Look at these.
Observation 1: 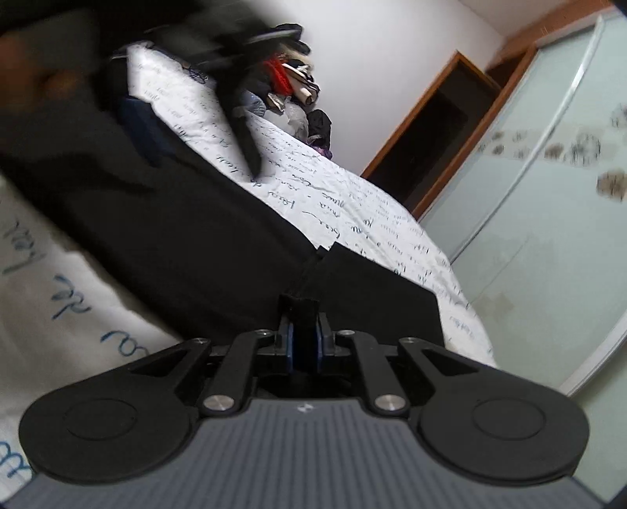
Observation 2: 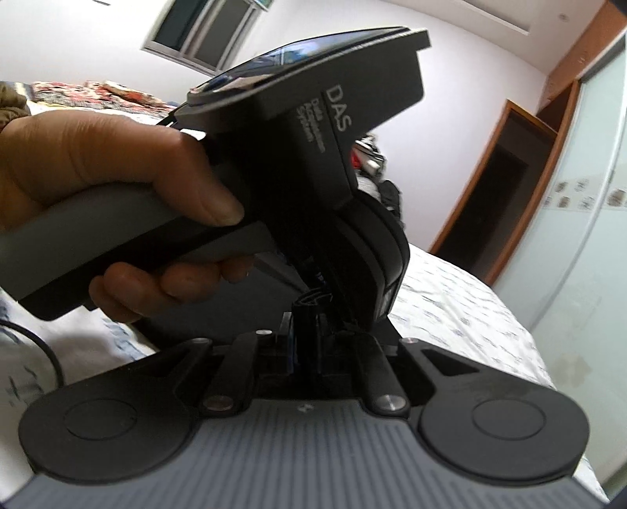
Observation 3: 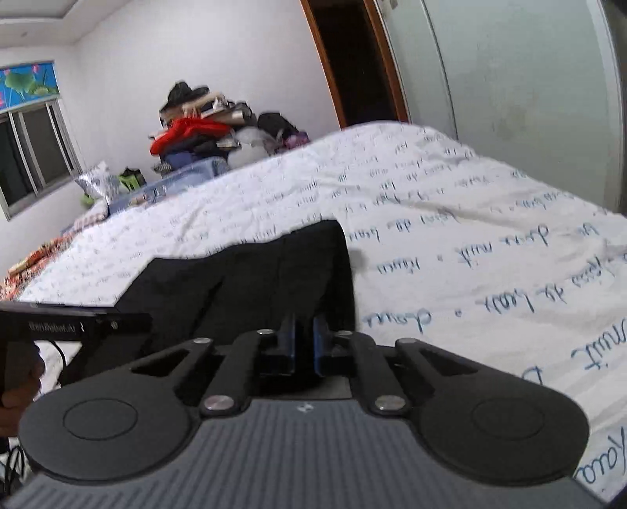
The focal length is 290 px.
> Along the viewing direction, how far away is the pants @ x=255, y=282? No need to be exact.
236 mm
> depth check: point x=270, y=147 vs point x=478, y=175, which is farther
point x=270, y=147
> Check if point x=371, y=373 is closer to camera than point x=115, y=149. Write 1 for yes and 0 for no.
1
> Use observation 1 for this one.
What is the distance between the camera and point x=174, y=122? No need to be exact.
338 mm
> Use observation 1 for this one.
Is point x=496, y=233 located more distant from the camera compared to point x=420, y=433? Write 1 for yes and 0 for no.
1
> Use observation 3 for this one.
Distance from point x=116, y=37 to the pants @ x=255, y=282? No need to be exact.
3607 mm
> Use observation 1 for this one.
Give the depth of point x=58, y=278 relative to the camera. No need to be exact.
85 mm
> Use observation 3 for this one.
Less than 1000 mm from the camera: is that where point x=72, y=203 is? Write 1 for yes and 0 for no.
0
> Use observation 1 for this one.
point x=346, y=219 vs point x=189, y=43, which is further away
point x=346, y=219
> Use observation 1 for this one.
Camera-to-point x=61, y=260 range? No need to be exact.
91 mm
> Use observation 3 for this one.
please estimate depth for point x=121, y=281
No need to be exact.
404 mm
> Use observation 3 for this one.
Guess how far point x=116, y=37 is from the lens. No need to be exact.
2007 mm
